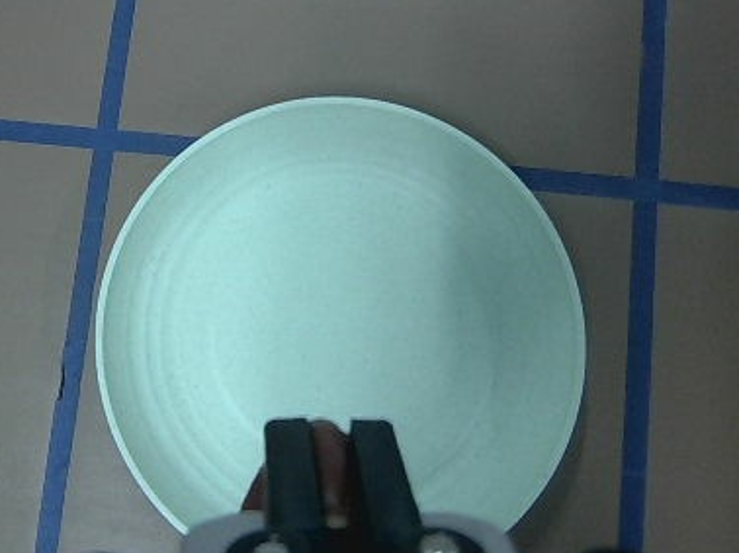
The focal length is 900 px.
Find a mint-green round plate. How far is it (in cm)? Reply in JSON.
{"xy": [337, 258], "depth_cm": 39.6}
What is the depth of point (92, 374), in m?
0.403
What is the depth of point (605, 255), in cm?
38.7
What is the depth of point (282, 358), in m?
0.391
